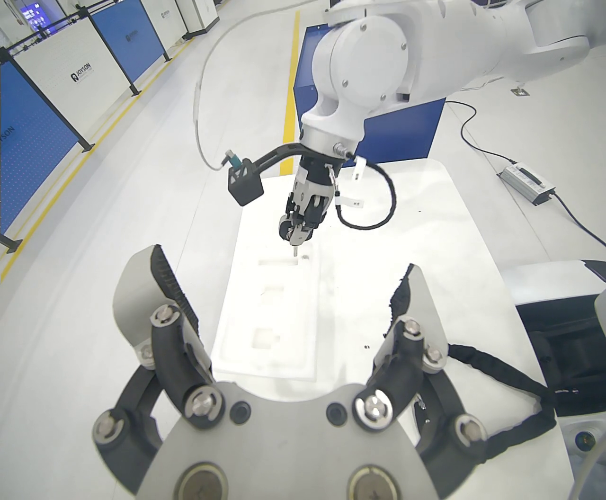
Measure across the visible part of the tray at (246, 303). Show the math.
Real size: about 20.1 cm
Edges: (228, 282), (318, 292)
Size in pixels = sqrt((318 - 228)^2 + (292 - 282)^2) = 91 px
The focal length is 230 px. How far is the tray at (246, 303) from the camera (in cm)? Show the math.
Depth = focal length * real size / size in pixels = 230 * 20.1 / 91 = 50.8 cm
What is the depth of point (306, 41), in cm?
83.6
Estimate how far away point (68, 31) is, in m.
2.295
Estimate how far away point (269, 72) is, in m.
2.748
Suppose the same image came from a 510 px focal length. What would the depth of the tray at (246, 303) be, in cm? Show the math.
Depth = focal length * real size / size in pixels = 510 * 20.1 / 91 = 112.6 cm
